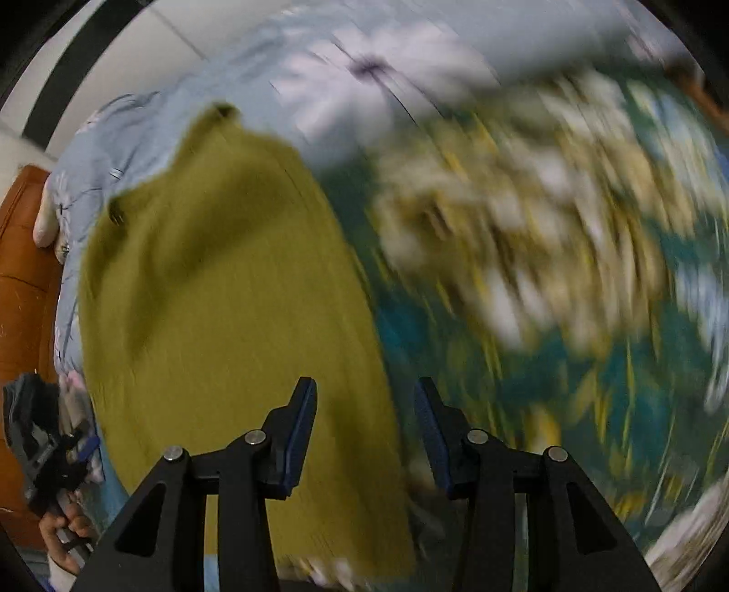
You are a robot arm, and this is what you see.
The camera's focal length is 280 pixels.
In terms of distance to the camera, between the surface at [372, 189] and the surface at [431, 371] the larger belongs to the surface at [372, 189].
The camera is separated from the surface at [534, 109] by 17.1 centimetres.
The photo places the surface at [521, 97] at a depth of 17.7 centimetres.
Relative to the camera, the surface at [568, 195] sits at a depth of 14.9 centimetres.
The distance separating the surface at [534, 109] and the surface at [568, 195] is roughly 10.7 centimetres.
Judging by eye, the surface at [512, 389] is 14.1 centimetres from the camera.
